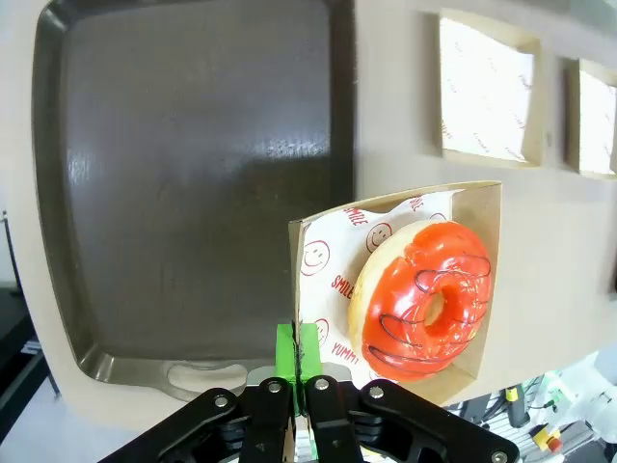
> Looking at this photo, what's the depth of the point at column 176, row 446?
76 mm
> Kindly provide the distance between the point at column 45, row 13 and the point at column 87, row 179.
170 mm
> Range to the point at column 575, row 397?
590 mm
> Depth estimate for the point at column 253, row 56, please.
268 mm
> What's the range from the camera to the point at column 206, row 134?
280 mm
